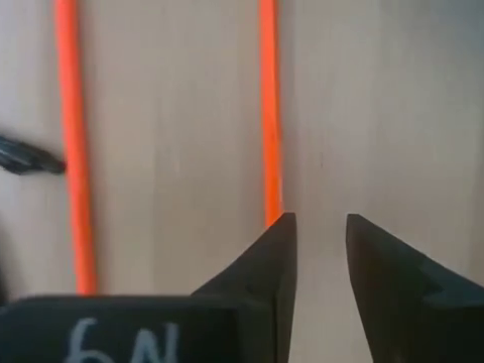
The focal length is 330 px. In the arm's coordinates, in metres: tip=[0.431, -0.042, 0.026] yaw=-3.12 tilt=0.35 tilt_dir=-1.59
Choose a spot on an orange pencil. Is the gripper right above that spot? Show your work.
Orange pencil: at (67, 33)
Going straight down, the gripper lands at: (306, 220)
Gap right in the image ≈ -0.101 m
Gap up in the image ≈ 0.078 m
Image right, in the arm's axes = (cos(yaw), sin(yaw)) = (cos(-3.12), sin(-3.12)) = (-1.000, -0.022)
Image up, in the arm's axes = (-sin(yaw), cos(yaw)) = (0.022, -1.000)
Move = gap right × image right + gap up × image up = -0.101 × (-1.000, -0.022) + 0.078 × (0.022, -1.000) = (0.103, -0.076) m
Goal = tip + move = (0.431, -0.042) + (0.103, -0.076) = (0.534, -0.118) m
Distance to move = √(0.103² + (-0.076)²) = 0.128 m
Lined up (within 0.02 m)? 0.128 ≥ 0.02, so no
